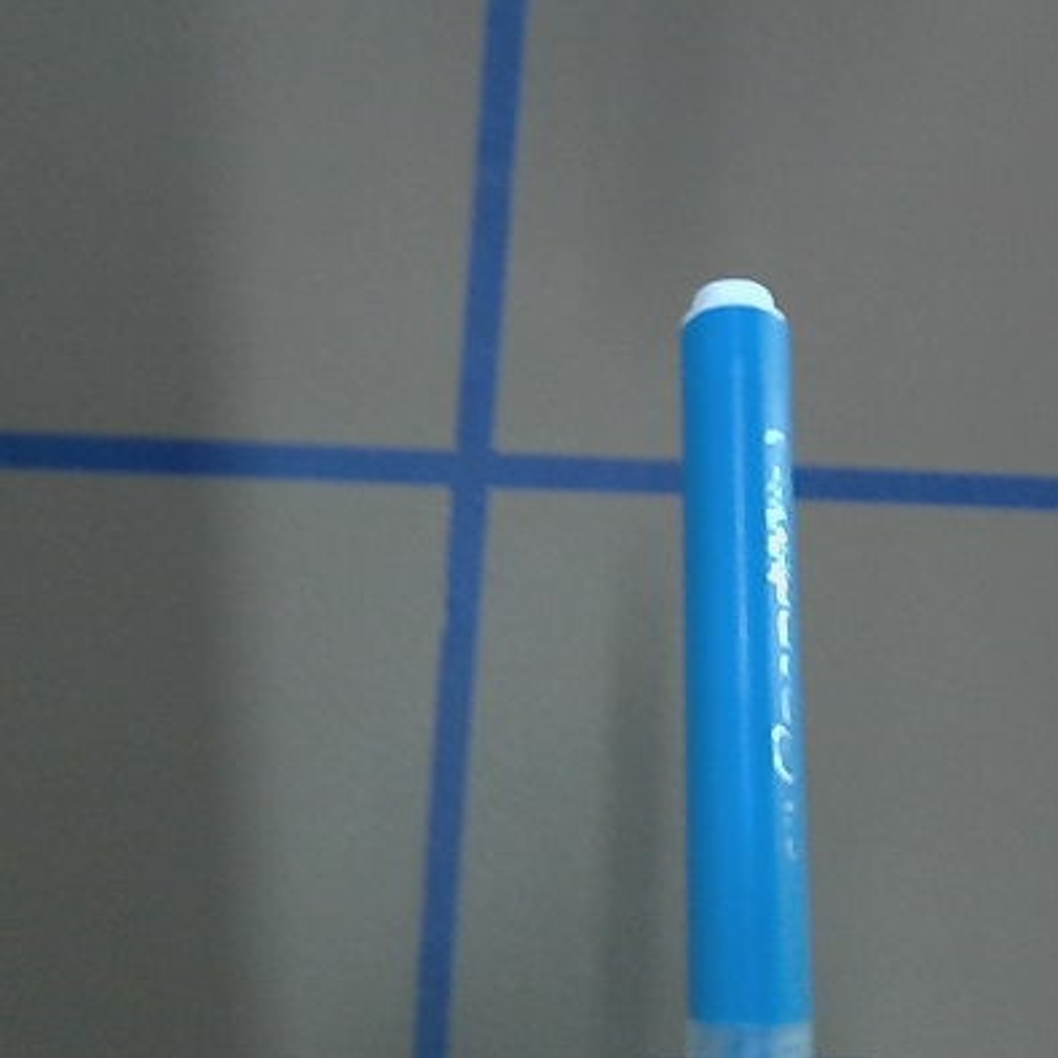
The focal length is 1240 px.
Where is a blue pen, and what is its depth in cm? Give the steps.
Location: (753, 1043)
Opposite edges: (688, 694), (800, 693)
Size in the image = √((800 − 688)² + (694 − 693)²) = 112 px
Actual size ≈ 1.4 cm
Depth = focal length × actual size / size in the image = 1240 × 1.4 / 112 = 15.5 cm
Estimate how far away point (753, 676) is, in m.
0.155
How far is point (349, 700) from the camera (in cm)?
34.4
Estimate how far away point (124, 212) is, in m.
0.316
